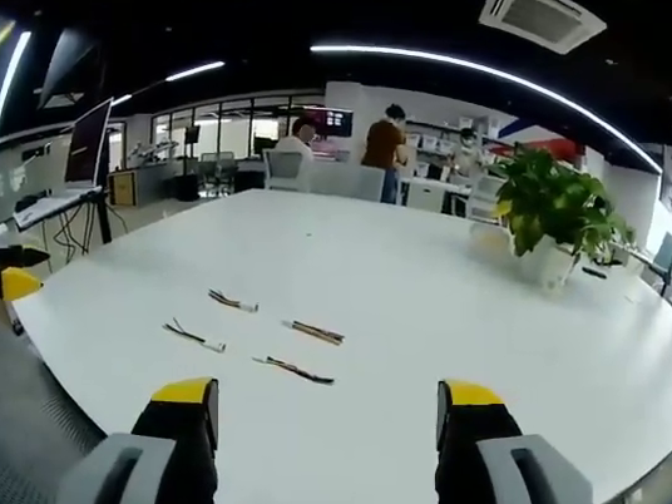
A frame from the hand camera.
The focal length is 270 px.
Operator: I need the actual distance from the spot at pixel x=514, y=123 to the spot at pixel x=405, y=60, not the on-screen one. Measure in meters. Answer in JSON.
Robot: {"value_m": 2.89}
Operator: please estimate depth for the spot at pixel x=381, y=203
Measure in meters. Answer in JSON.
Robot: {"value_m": 1.18}
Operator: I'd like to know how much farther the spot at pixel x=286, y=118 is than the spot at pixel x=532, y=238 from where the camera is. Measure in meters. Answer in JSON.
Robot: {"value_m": 5.14}
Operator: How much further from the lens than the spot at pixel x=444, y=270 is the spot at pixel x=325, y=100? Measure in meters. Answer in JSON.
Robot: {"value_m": 4.90}
